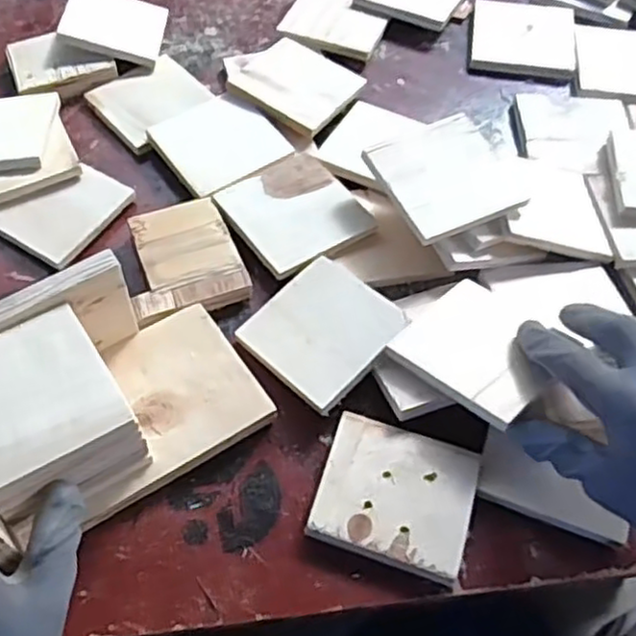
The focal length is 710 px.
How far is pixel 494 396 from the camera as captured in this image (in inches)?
17.58

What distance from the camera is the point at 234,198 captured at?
545 mm

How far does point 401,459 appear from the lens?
17.72 inches

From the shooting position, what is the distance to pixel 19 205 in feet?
1.779

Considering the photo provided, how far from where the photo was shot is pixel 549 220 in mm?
543

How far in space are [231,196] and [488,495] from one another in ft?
0.933

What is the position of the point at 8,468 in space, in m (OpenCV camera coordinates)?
(-0.166, 0.080, 0.353)

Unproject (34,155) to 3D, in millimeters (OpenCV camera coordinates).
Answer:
(-231, -130, 546)

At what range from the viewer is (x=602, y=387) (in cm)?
40.4

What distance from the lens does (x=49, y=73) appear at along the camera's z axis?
1.998ft

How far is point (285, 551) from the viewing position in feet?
1.398

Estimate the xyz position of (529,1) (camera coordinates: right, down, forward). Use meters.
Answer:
(0.193, -0.300, 0.719)

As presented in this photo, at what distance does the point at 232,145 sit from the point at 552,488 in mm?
350

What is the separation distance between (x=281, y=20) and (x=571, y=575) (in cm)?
52.9

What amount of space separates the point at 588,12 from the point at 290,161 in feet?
1.125

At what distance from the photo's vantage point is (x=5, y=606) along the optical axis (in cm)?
34.4
